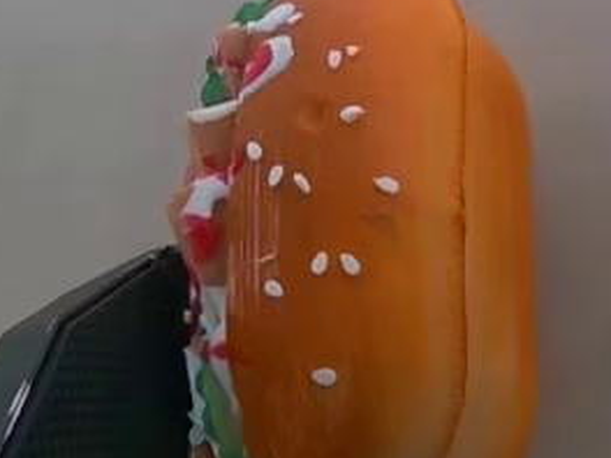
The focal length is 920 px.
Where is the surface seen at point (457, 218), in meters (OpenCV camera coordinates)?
(0.015, -0.001, 0.089)

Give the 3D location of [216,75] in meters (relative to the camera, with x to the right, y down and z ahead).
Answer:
(-0.011, -0.019, 0.113)

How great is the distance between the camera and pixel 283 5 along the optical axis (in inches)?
3.96

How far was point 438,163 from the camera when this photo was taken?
9.4 centimetres

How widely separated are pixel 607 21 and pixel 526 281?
2.31 inches

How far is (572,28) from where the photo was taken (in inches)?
5.53

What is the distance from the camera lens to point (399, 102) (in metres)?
0.095

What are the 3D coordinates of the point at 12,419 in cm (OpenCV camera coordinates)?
(-2.2, 1.5, 7.5)

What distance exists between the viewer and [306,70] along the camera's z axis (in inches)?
3.78

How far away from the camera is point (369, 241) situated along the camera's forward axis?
83 millimetres

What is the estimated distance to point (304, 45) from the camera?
0.096 metres

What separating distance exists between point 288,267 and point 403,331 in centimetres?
1.2

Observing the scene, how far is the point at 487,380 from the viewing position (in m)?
0.100

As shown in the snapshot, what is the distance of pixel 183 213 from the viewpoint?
0.097 meters
